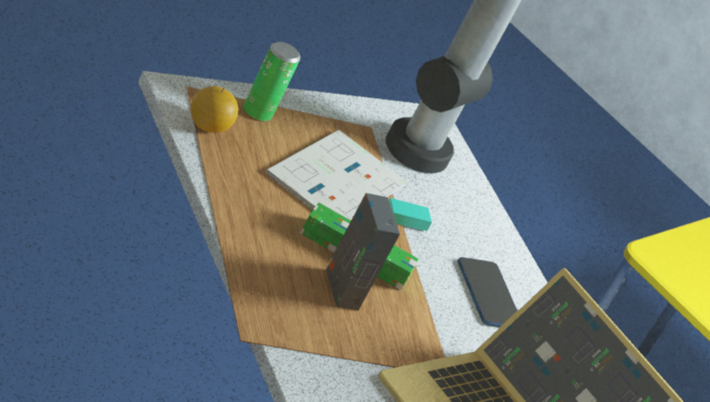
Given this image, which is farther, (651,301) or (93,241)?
(651,301)

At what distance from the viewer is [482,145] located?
544.6 centimetres

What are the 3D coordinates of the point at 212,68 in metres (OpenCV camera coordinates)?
(-0.372, -0.346, 5.199)

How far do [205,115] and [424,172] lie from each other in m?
0.43

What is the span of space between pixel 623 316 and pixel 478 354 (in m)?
2.06

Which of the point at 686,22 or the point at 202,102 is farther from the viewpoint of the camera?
the point at 686,22

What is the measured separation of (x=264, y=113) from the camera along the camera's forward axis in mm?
3332

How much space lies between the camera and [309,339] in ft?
9.67

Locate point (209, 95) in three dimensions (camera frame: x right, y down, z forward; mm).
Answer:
(-235, -170, 3220)

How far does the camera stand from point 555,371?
118.33 inches

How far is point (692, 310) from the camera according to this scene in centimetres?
434.1

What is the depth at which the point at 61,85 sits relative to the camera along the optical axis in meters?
4.87

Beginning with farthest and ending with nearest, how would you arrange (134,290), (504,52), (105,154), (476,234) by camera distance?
(504,52)
(105,154)
(134,290)
(476,234)

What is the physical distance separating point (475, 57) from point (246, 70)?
2003 millimetres

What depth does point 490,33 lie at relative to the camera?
10.789 feet

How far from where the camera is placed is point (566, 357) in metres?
3.00

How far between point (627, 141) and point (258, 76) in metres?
2.66
